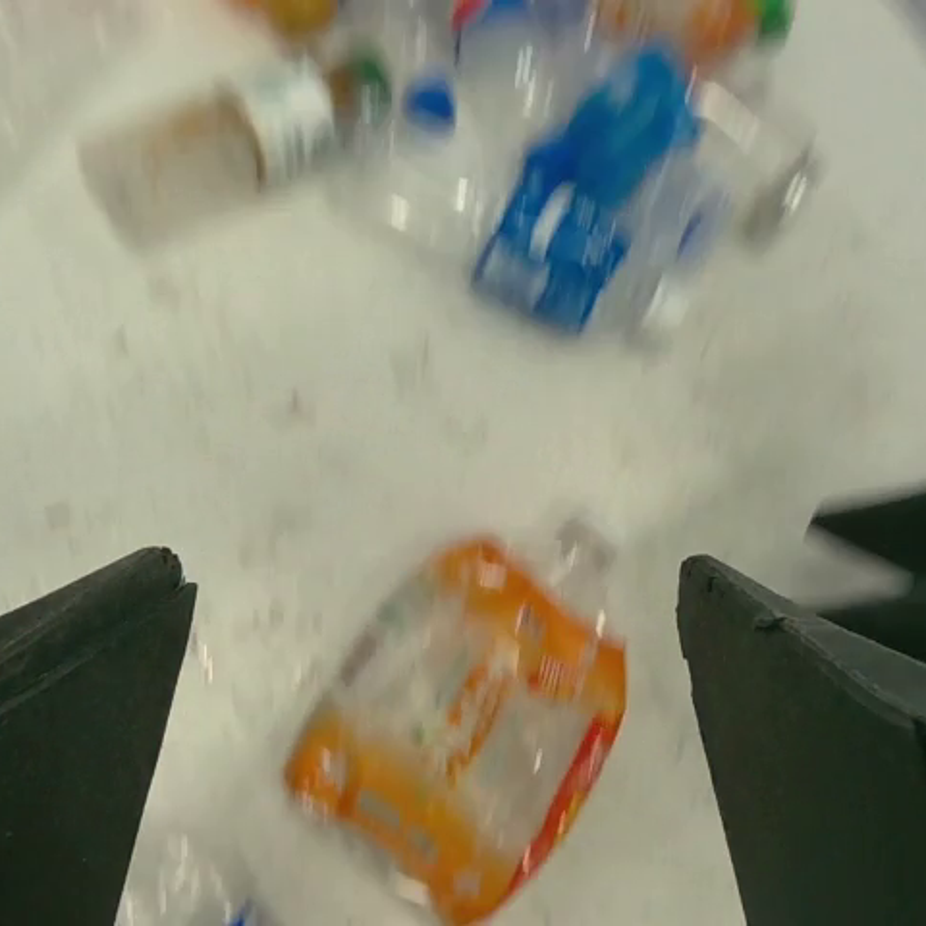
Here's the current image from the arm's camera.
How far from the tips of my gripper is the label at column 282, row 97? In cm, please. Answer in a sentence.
Measured from the fingertips, the label at column 282, row 97 is 36.6 cm away.
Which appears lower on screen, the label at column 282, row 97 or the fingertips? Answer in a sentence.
In the image, the fingertips appear lower than the label at column 282, row 97.
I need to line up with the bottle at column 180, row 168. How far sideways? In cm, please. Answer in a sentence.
Lining my fingers up with the bottle at column 180, row 168 takes a sideways move of 13.7 cm left.
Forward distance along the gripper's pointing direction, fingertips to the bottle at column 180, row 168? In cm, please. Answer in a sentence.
The forward offset of the bottle at column 180, row 168 from the gripper's fingertips along the approach axis is 30.0 cm.
